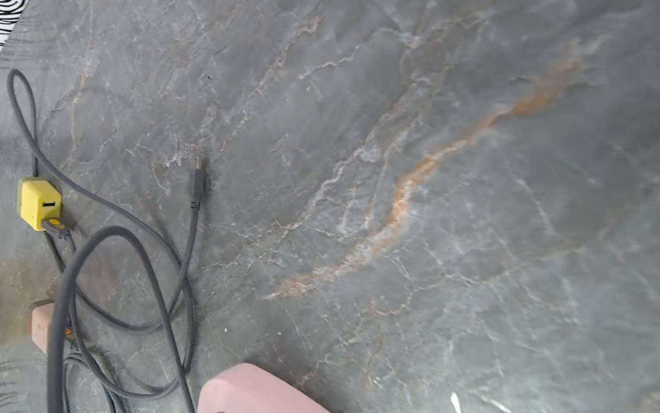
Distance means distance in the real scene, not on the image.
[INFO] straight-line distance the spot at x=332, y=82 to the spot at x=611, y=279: 0.14 meters
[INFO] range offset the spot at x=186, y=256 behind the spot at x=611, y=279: 0.10 meters
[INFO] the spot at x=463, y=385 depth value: 0.17 meters
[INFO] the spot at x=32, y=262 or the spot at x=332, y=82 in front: the spot at x=332, y=82
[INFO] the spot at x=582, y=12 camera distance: 0.15 meters
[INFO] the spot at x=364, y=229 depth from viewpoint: 0.19 meters
